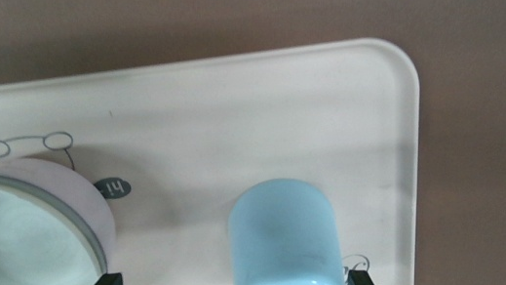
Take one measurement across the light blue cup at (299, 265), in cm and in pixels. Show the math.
Actual size ≈ 5.8 cm
Edges: (233, 274), (340, 261)
Size in the image = √((340 − 233)² + (274 − 261)²) = 108 px
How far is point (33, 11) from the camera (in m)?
0.21
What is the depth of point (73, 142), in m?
0.24
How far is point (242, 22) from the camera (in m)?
0.22
